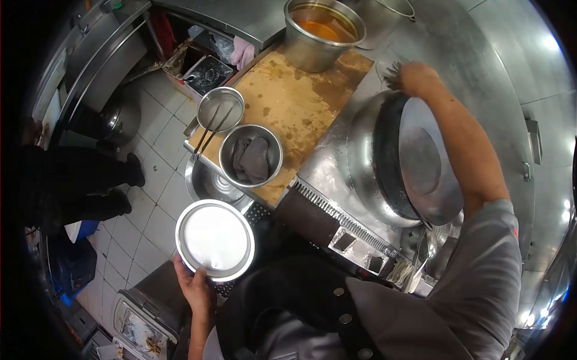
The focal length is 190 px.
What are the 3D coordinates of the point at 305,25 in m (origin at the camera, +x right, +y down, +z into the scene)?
(0.001, -0.494, 0.453)

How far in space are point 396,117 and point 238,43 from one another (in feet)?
1.99

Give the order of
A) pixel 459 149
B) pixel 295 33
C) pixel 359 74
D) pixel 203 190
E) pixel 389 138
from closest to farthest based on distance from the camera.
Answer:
1. pixel 459 149
2. pixel 295 33
3. pixel 389 138
4. pixel 359 74
5. pixel 203 190

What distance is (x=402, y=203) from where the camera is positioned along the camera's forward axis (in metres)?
0.54

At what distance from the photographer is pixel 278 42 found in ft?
1.68

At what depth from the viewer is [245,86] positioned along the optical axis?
1.591 feet

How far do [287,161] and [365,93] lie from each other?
437 millimetres

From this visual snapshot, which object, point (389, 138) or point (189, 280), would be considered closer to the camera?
point (189, 280)

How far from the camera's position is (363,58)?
0.58 metres

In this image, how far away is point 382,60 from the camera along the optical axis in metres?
0.69

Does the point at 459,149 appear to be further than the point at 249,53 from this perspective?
No

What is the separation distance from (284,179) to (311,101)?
0.826 feet

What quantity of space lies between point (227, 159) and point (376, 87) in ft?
2.10

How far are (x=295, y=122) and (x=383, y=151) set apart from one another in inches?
10.93

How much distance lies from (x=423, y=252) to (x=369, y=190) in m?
0.46

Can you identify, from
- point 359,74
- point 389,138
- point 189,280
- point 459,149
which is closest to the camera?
point 459,149

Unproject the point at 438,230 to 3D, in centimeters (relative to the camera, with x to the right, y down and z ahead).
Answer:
(62.1, 24.9, 67.7)

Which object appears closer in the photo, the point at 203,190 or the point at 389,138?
the point at 389,138

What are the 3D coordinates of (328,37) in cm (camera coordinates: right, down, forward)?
(7.3, -44.4, 46.2)

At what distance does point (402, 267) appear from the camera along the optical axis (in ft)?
1.82

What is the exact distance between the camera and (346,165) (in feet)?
2.00

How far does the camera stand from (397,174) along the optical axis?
0.52 metres

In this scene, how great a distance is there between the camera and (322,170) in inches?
23.15
